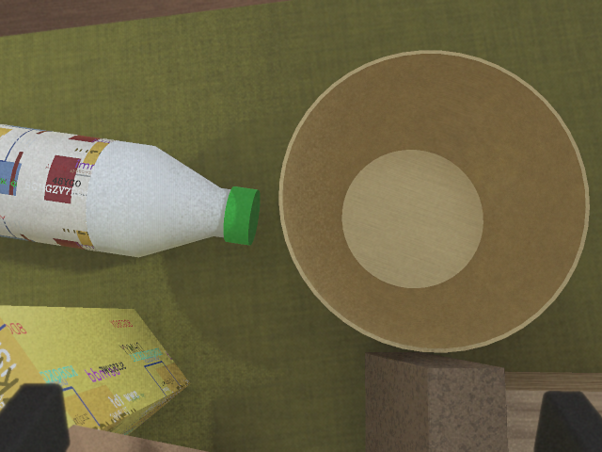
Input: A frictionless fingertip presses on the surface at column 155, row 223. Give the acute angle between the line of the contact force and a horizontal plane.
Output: about 49 deg
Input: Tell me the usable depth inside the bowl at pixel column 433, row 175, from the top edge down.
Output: about 6.1cm
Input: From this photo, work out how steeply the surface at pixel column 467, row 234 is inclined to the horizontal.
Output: about 0 deg
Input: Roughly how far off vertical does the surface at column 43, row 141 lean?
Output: about 49 deg
